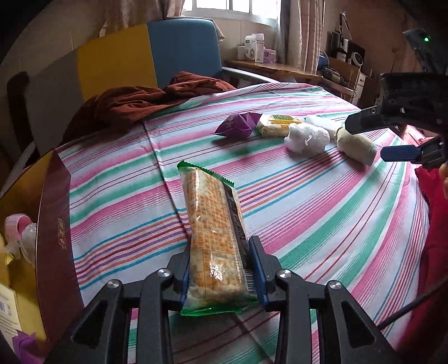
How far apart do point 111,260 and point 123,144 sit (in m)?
0.187

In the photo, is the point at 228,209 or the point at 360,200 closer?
the point at 228,209

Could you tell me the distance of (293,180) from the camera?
0.178m

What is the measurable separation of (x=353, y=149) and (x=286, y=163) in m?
0.123

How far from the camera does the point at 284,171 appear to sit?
0.614 ft

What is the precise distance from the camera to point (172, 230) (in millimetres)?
134

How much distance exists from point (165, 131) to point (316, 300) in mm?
276

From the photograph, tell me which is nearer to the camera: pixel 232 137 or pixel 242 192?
pixel 242 192

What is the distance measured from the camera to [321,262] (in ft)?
0.373

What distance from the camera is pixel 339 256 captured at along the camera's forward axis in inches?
4.55

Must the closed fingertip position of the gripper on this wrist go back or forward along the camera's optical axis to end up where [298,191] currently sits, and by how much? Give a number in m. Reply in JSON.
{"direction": "forward", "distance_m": 0.036}

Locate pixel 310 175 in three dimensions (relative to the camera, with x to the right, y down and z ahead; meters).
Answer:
(0.104, -0.025, 0.185)

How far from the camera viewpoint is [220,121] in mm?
273

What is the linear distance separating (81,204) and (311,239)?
0.245 meters

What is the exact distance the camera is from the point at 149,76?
24.69 inches

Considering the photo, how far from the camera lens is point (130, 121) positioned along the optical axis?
226mm

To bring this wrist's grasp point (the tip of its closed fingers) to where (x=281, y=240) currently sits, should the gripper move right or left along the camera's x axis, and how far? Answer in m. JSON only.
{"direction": "right", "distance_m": 0.047}

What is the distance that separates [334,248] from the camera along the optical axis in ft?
0.398

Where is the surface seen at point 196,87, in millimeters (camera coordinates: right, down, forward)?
(-57, -237, 317)

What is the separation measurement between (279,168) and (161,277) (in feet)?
0.557

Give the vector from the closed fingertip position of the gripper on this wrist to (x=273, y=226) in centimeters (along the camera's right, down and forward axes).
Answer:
(4.2, -1.0, 0.8)

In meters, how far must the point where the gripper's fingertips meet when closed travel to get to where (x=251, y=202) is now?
0.046

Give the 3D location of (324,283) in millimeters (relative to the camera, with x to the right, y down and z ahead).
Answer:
(77, 66, 102)

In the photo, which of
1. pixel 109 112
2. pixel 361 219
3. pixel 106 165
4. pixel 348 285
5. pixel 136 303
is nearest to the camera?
pixel 136 303

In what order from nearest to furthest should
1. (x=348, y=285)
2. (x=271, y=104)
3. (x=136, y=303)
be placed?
(x=136, y=303) < (x=348, y=285) < (x=271, y=104)

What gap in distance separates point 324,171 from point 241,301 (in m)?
0.185
